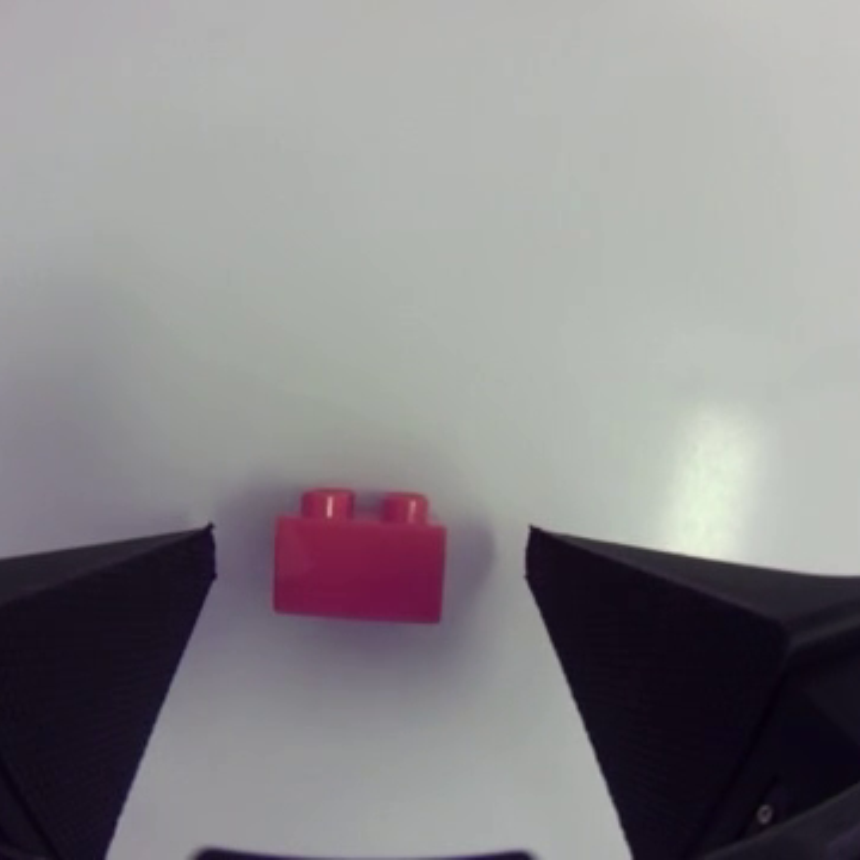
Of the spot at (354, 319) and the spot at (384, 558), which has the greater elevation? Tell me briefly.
The one that's higher is the spot at (384, 558).
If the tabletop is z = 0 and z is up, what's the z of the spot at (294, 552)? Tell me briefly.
Measured up from the tabletop, the spot at (294, 552) is at 0.022 meters.
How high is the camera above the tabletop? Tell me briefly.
The lens's height over the tabletop is 0.132 meters.
